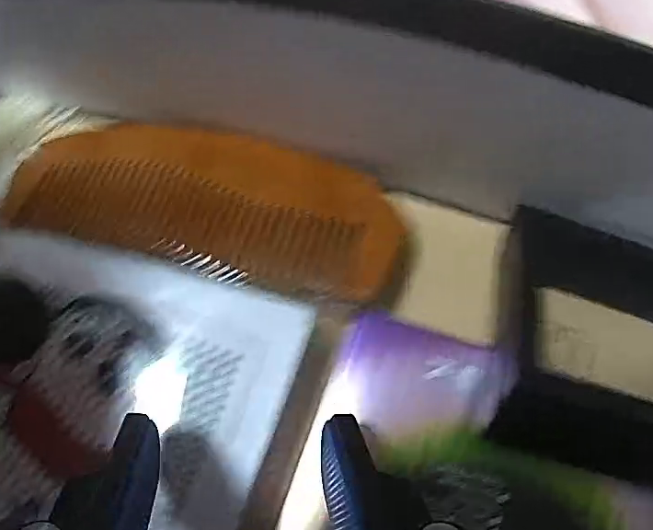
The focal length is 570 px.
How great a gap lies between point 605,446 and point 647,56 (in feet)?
0.310

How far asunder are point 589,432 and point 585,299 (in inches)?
2.25

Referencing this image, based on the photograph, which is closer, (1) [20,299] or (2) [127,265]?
(1) [20,299]

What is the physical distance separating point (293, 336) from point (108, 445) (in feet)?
0.203

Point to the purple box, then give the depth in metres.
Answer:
(430, 371), 0.152 metres

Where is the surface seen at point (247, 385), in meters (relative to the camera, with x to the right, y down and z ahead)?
(-0.021, 0.033, 0.154)

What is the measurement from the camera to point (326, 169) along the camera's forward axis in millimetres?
181

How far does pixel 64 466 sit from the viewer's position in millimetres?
144

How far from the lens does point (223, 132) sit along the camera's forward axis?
0.186 metres

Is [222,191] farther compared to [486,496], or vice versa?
[222,191]

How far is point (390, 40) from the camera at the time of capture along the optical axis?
4.92 inches

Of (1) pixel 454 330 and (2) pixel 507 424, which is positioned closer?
(2) pixel 507 424

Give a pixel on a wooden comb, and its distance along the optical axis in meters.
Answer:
[210, 196], 0.178 meters

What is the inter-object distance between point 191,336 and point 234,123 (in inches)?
2.79

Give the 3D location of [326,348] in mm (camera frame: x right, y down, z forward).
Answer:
(0, 23, 159)

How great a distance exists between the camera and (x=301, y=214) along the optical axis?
0.574ft

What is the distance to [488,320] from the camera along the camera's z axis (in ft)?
0.572

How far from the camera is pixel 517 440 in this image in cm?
13.9

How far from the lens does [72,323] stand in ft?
0.520
